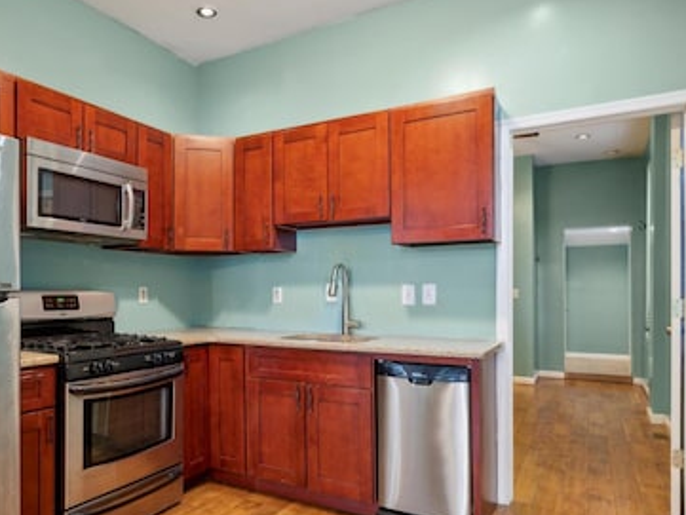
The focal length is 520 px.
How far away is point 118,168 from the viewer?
9.46 ft

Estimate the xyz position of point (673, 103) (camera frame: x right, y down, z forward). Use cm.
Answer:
(160, -75, 292)

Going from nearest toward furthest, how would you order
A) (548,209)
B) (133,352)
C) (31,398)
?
(31,398), (133,352), (548,209)

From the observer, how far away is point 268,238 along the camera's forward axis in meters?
3.49

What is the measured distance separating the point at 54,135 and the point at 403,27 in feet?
7.41

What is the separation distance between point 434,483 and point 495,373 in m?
0.76

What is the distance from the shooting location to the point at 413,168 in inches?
122

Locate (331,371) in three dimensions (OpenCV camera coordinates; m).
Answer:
(-0.08, 0.63, 2.84)

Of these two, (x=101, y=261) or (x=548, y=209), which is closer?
(x=101, y=261)

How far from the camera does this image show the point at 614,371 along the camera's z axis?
312 inches

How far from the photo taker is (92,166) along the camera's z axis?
2.70 metres

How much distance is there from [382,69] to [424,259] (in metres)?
1.28

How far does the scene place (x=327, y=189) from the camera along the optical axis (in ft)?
10.9

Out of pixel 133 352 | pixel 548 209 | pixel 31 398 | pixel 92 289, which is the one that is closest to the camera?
pixel 31 398

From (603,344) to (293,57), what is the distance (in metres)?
6.52

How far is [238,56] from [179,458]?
3019mm

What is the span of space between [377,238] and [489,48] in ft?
4.20

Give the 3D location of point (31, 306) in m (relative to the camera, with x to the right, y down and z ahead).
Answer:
(-1.67, 0.26, 2.57)

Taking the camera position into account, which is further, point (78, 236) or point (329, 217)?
point (329, 217)

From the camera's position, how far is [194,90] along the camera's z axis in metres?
4.23

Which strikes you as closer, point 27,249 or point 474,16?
point 27,249

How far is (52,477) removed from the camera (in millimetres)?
2122

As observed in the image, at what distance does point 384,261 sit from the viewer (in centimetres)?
350
